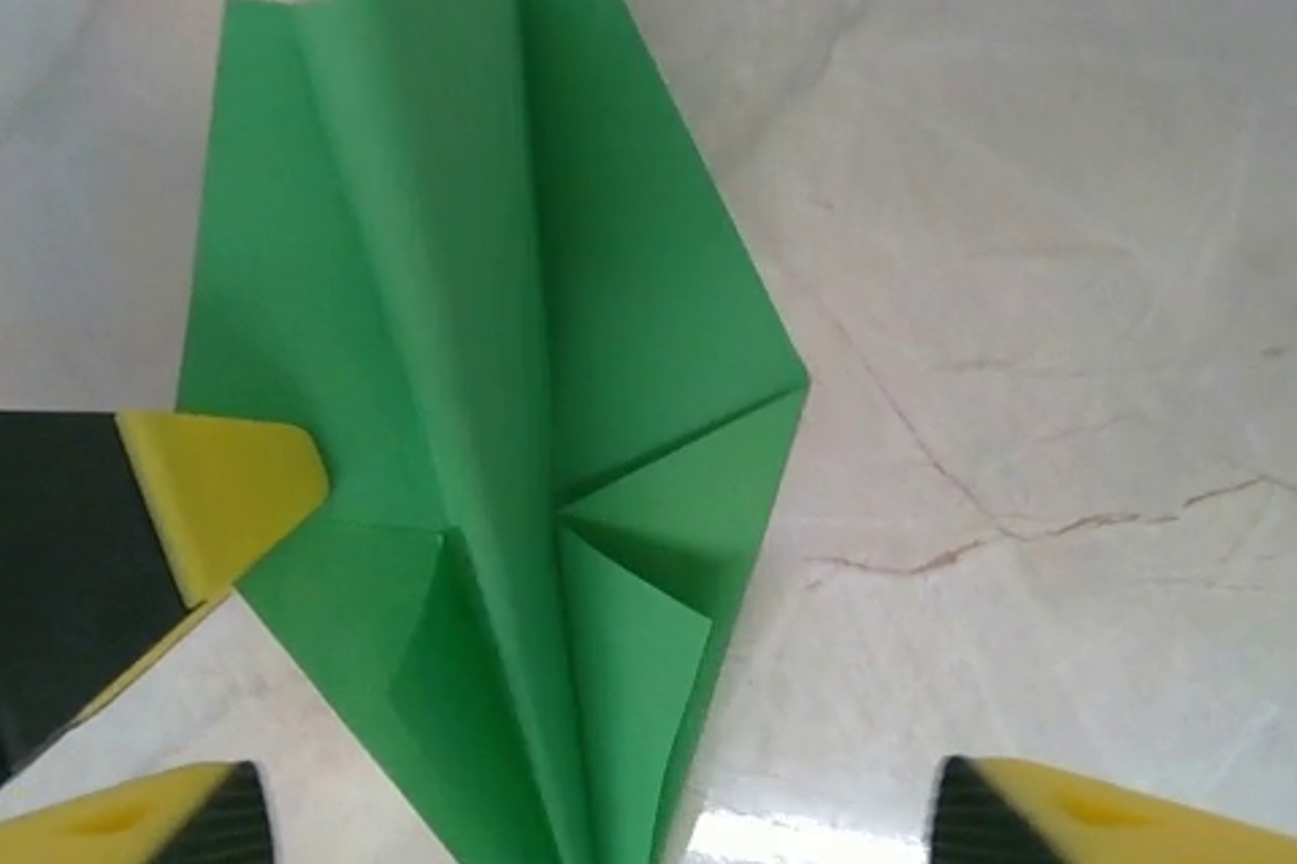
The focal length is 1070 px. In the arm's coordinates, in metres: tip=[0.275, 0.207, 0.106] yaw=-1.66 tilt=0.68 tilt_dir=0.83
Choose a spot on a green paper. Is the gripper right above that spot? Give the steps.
Green paper: at (496, 478)
Going straight down, the gripper lands at: (920, 591)
Error right in the image ≈ -0.061 m
Error up in the image ≈ 0.020 m
Image right, in the arm's axes = (cos(yaw), sin(yaw)) = (cos(-1.66), sin(-1.66)) = (-0.089, -0.996)
Image up, in the arm's axes = (-sin(yaw), cos(yaw)) = (0.996, -0.089)
Move = error right · image right + error up · image up = -0.061 · (-0.089, -0.996) + 0.020 · (0.996, -0.089) = (0.025, 0.059) m
Target = tip + move = (0.275, 0.207) + (0.025, 0.059) = (0.300, 0.266) m
Distance to move = √(0.025² + 0.059²) = 0.064 m
Lined up (within 0.02 m)? 0.064 ≥ 0.02, so no
